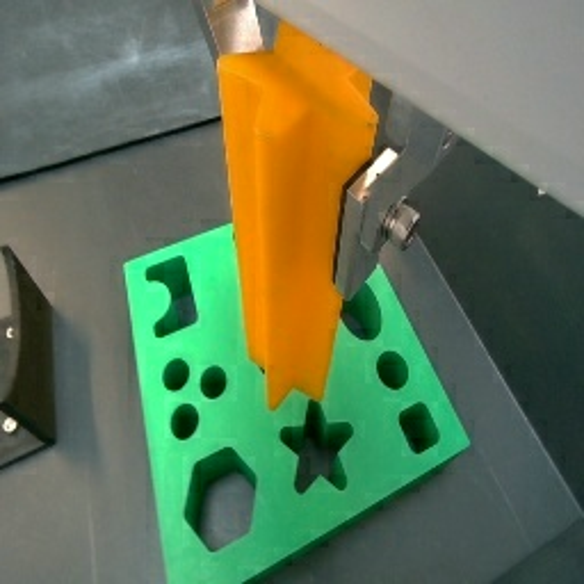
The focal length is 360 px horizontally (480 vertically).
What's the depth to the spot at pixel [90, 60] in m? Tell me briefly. Somewhere near 0.457 m.
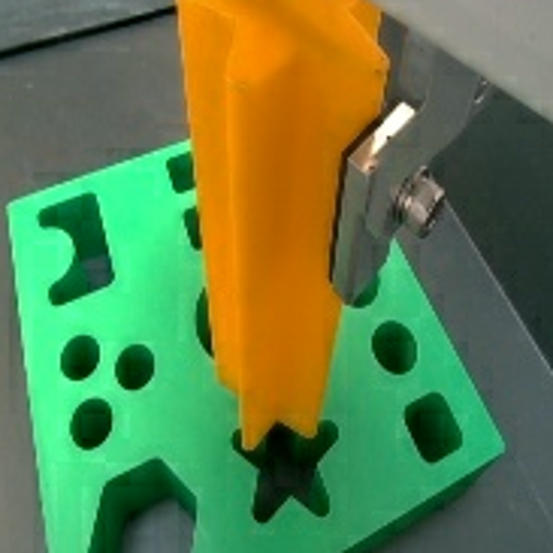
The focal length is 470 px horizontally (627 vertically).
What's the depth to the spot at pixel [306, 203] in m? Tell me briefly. Somewhere near 0.140 m.
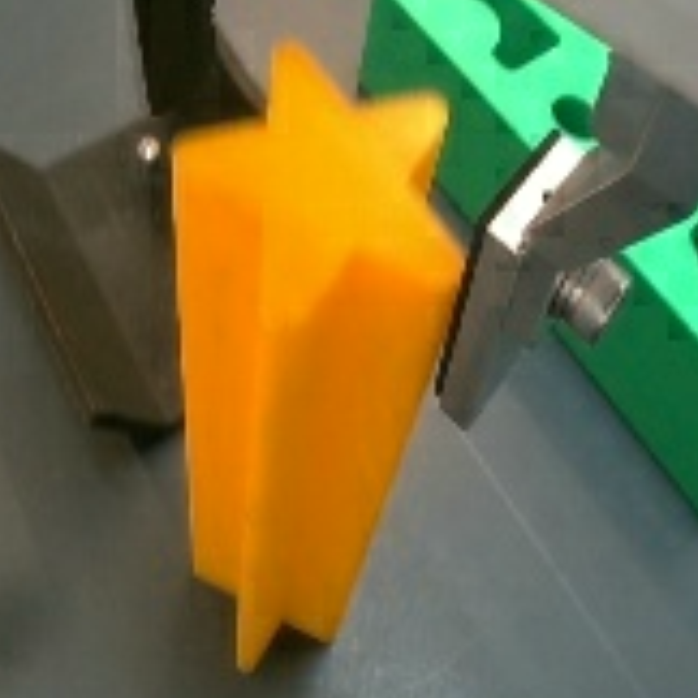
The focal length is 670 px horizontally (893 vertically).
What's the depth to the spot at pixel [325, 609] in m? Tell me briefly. Somewhere near 0.208 m.
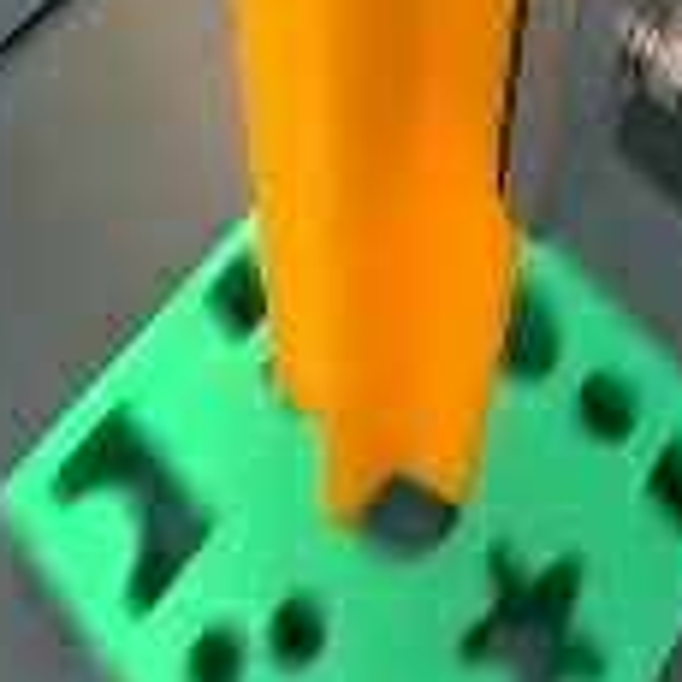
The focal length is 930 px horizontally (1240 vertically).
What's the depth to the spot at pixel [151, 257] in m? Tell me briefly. Somewhere near 0.482 m.
